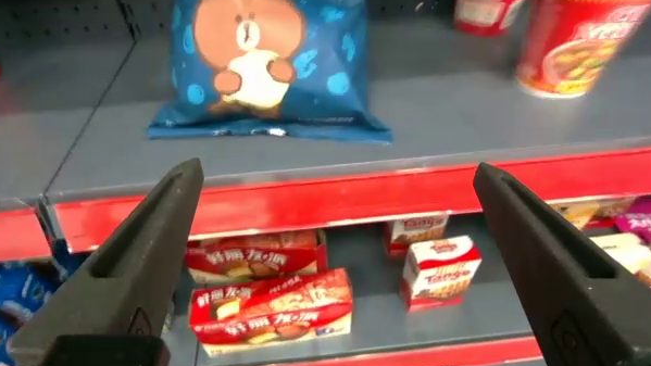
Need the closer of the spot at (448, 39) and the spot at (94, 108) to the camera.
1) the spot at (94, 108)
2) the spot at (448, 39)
1
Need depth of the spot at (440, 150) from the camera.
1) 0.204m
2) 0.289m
2
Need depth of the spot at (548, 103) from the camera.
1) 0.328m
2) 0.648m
1
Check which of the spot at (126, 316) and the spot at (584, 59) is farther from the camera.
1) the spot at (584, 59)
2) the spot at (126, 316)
1
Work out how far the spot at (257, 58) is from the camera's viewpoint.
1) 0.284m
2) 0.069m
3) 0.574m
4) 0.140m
1
